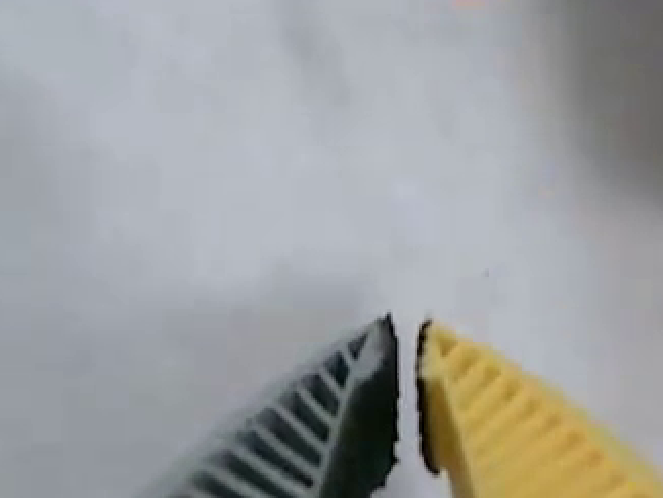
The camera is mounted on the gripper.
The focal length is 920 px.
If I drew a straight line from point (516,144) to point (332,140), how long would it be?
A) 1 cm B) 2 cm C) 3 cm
C

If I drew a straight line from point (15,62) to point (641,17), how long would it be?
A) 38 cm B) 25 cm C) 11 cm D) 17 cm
C

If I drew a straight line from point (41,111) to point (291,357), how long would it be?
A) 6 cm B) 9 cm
A

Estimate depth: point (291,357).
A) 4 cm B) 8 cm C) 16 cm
C

